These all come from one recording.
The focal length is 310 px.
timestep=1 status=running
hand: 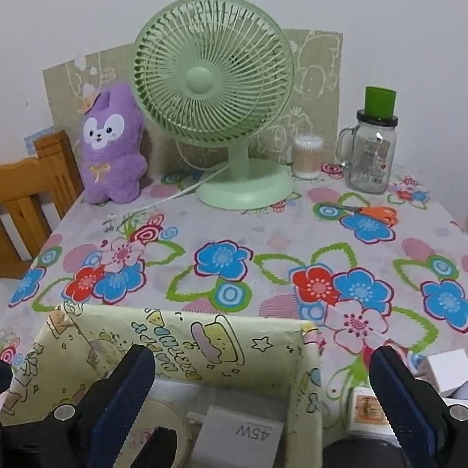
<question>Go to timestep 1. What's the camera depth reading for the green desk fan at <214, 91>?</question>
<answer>31.5 centimeters</answer>
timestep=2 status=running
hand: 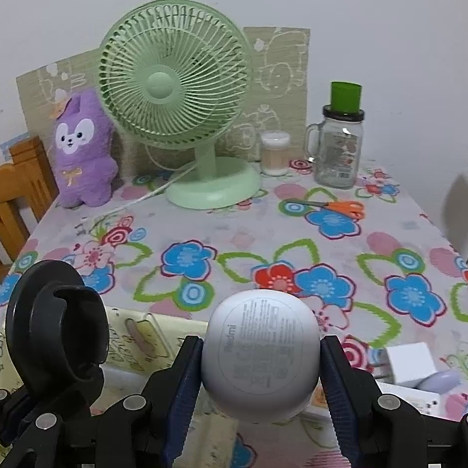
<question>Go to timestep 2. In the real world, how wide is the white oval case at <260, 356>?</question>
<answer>4.3 centimeters</answer>
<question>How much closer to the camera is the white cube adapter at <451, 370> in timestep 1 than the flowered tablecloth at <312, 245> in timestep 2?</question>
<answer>18.1 centimeters</answer>
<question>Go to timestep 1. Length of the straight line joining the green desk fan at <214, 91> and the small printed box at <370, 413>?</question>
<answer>36.6 centimeters</answer>
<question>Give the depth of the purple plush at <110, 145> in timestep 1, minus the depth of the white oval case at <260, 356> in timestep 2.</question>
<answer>34.6 centimeters</answer>
